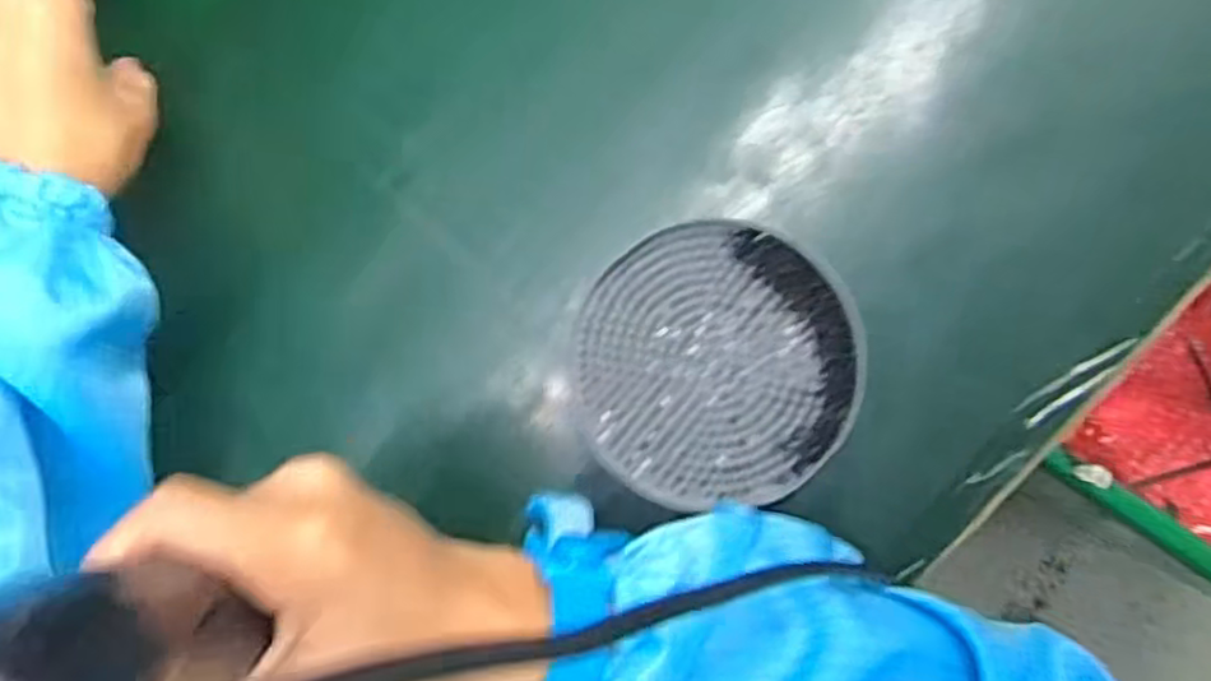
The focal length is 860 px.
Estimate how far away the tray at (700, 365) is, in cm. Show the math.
Edge pixels: (570, 365), (864, 365)
Physical span: about 12.0 cm
Span in pixels = 864 - 570 = 294 px
Distance = focal length * physical span / span in pixels = 860 * 12.0 / 294 = 35.1 cm
